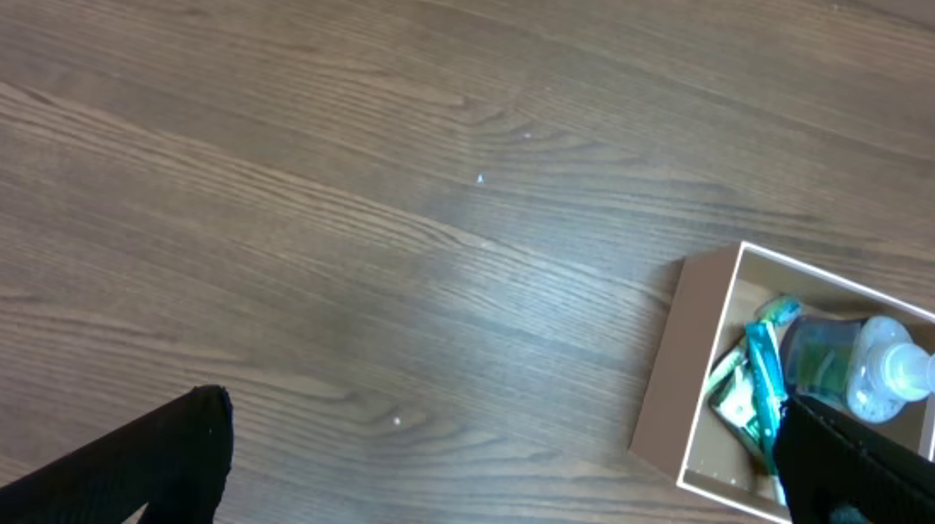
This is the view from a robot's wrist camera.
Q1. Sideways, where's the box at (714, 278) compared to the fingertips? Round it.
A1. Best guess: 17 centimetres right.

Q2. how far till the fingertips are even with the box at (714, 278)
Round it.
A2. 31 centimetres in the pointing direction.

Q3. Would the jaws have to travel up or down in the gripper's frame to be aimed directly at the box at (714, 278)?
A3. It's down in the gripper's frame.

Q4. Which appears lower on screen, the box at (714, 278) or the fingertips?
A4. In the photo, the fingertips appear lower than the box at (714, 278).

